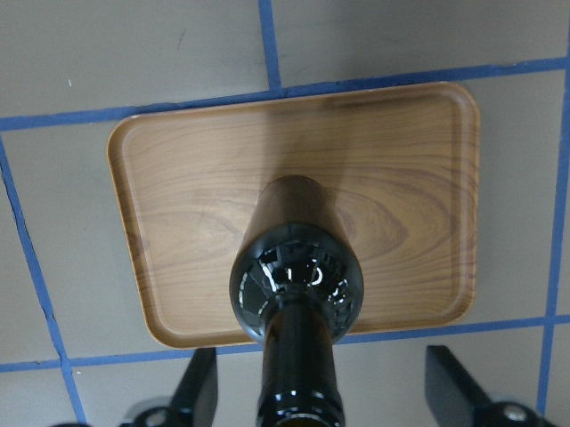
[request] Camera distance of pixel (462, 229)? In meters, please.
[reply] 0.373
[request] Quick sanity check: pixel (239, 23) more than 0.21 metres out from the camera? True or false?
[reply] True.
[request] Looking at this photo, what's the depth of pixel (91, 165)? In meters, please.
[reply] 0.358
[request] Estimate depth: pixel (469, 196). In meters, please.
[reply] 0.364
[request] What's the range from the camera to pixel (401, 252)? In meters, please.
[reply] 0.380
[request] Give the 3D distance separating pixel (91, 165) and pixel (401, 252). In meters, please.
[reply] 0.287
[request] Which of pixel (266, 87) or pixel (555, 305) is the shorter distance from the camera?
[reply] pixel (266, 87)
